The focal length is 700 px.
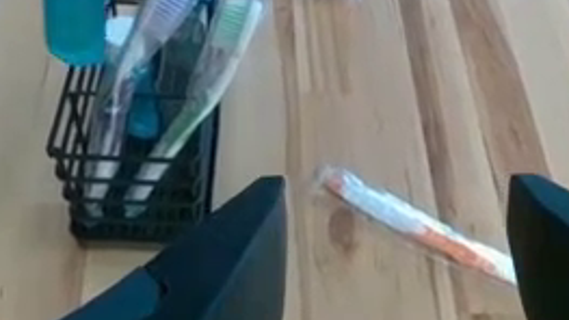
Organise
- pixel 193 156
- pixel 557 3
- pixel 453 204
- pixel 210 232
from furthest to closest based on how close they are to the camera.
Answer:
pixel 557 3
pixel 453 204
pixel 193 156
pixel 210 232

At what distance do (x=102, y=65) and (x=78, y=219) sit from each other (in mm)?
93

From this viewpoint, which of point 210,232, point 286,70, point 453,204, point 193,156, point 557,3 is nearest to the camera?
point 210,232

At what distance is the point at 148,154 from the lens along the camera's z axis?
1.284ft

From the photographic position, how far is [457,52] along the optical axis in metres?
0.539

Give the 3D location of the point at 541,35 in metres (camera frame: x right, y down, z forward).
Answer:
(0.213, -0.102, 0.556)

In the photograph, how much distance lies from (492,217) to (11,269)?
300 mm

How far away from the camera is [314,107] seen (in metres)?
0.503

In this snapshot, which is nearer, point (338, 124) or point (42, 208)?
point (42, 208)

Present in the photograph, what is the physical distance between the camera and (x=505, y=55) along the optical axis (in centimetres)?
54.2

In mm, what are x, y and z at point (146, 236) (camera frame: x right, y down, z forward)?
(-80, 44, 426)

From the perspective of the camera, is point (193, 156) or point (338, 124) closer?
point (193, 156)

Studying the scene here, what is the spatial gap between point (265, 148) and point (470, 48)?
0.190m

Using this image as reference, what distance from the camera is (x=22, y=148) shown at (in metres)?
0.471

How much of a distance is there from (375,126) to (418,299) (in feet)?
0.419

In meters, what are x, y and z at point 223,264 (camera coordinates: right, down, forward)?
(-0.006, 0.011, 0.076)

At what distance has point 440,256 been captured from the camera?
448 mm

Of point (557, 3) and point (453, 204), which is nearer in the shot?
point (453, 204)

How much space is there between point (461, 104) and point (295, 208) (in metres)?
0.153

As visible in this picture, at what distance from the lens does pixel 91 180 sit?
14.86 inches

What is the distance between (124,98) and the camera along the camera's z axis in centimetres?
35.9

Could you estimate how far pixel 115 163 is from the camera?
379mm

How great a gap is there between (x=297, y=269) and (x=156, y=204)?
95 mm
